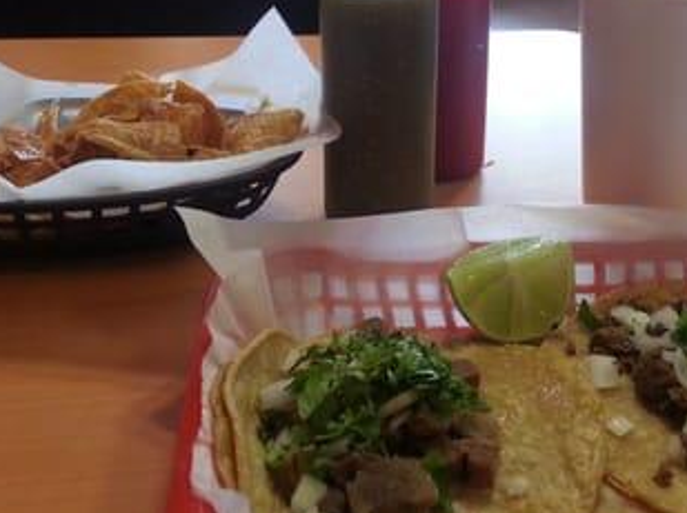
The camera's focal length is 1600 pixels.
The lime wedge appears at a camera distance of 66.4 centimetres.
